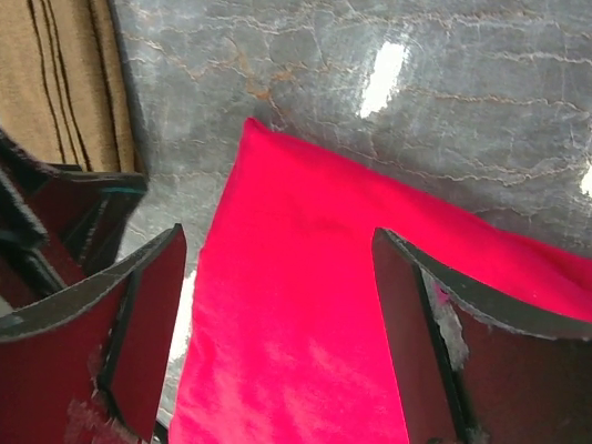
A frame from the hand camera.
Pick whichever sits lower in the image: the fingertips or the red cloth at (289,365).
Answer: the red cloth at (289,365)
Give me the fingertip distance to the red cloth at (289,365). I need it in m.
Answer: 0.116 m
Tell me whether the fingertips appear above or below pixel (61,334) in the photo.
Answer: above
